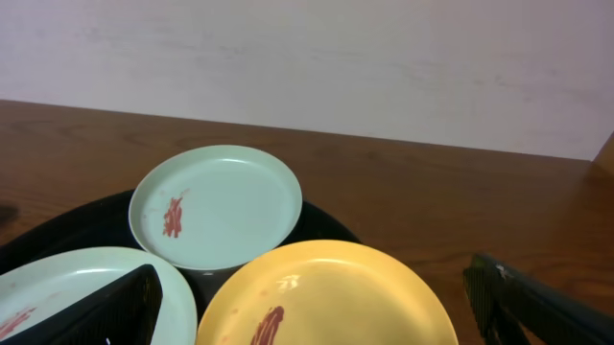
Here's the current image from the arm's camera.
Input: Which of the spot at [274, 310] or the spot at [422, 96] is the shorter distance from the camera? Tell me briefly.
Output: Going with the spot at [274, 310].
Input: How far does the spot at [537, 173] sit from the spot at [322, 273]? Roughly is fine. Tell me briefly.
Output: approx 49 cm
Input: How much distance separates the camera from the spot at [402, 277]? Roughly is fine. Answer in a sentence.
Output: It's 27 cm away.
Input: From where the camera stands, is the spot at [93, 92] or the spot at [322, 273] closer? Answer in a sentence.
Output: The nearer one is the spot at [322, 273].
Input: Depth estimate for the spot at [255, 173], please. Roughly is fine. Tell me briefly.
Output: Close to 40 cm.
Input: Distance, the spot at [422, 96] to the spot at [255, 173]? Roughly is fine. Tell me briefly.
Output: ~37 cm
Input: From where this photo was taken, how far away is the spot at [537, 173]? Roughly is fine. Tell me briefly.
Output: Around 55 cm.
